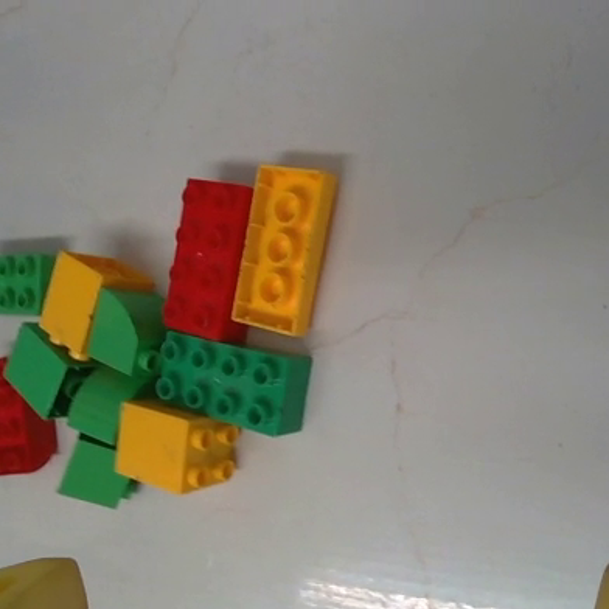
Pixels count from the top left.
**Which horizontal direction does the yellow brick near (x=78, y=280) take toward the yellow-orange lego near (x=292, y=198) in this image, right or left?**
right

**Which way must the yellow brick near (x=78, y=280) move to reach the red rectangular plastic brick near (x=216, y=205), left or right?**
right

